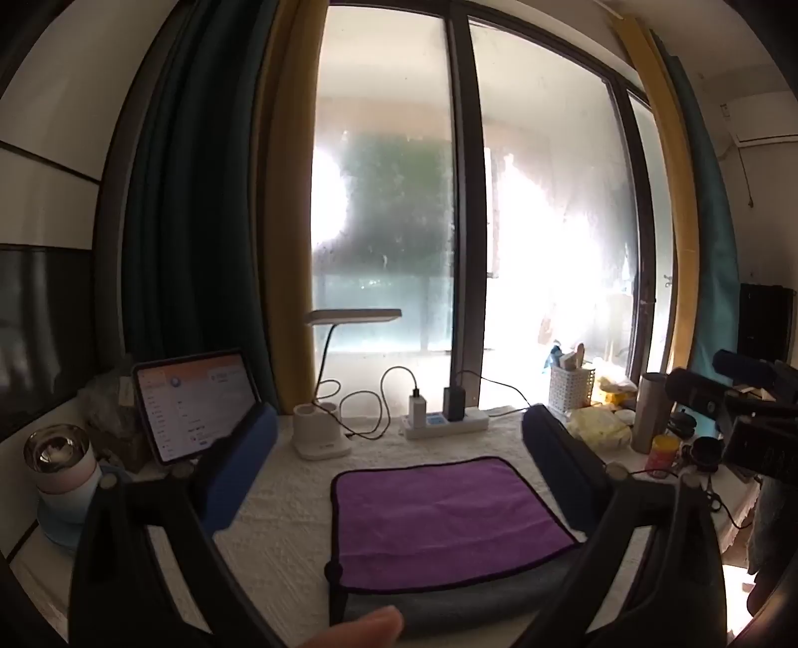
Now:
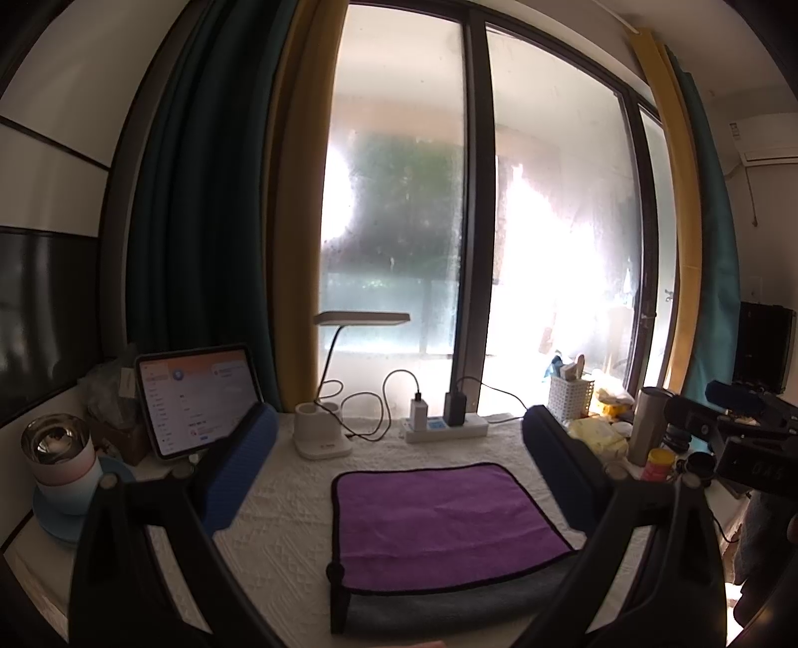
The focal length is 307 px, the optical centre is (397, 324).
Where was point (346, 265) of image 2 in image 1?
[339, 265]
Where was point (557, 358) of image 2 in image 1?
[556, 347]
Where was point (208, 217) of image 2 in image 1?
[199, 224]
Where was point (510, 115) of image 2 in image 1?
[498, 107]
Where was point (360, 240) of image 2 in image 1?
[353, 239]
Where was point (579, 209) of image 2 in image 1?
[572, 197]
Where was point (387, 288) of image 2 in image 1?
[384, 287]
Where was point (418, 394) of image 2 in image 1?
[415, 390]
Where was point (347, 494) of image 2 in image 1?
[346, 493]
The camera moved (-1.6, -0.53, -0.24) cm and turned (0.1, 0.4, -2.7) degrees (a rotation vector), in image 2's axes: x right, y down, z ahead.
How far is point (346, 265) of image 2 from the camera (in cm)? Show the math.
In image 1: (339, 265)
Lens distortion: small
Corrected for the turn = (339, 265) rotated by (-0.1, -0.4, 2.7) degrees = (340, 263)
Shift in x = 340 - 346 = -6 px, too small to triangulate
Depth by eye ~ 75.2 cm
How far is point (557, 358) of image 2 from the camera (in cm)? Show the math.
In image 1: (556, 347)
Lens distortion: too large to triangulate
Depth by eye ~ 70.5 cm
